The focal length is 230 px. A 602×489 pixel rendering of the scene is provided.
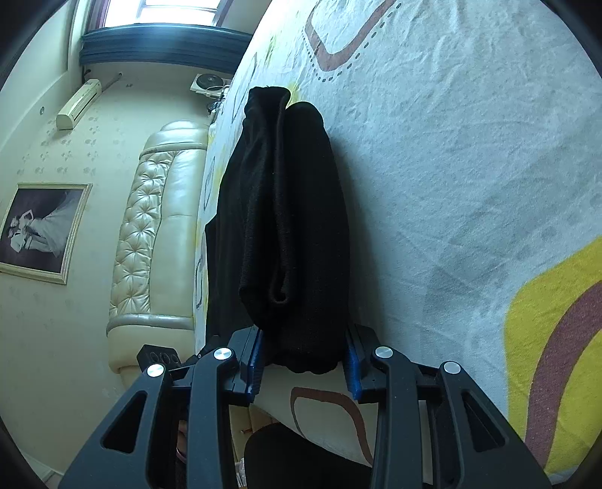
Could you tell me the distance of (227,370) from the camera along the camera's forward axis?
72mm

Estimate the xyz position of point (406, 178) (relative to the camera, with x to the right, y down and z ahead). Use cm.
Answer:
(4.7, -3.5, 9.6)

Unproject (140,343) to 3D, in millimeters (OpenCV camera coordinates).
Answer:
(-823, 457, 874)

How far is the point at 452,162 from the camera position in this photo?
74mm

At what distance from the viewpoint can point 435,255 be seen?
0.083m

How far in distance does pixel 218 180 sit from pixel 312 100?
61.2cm

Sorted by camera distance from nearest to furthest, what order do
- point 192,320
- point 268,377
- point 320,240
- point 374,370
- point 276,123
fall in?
point 374,370, point 320,240, point 276,123, point 268,377, point 192,320

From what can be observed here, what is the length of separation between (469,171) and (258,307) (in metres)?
0.104

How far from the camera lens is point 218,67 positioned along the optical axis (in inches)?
77.51

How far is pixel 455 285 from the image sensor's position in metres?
0.074

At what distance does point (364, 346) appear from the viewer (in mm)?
85

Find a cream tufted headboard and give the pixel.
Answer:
(151, 226)

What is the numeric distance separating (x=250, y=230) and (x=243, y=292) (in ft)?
0.092

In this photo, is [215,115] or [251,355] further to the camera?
[215,115]

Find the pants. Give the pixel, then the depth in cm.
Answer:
[286,226], 9.9 cm

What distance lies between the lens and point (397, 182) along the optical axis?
0.101 metres

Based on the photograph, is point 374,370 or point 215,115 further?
point 215,115

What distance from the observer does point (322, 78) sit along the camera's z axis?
0.167 metres

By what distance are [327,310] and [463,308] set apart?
5.5 centimetres
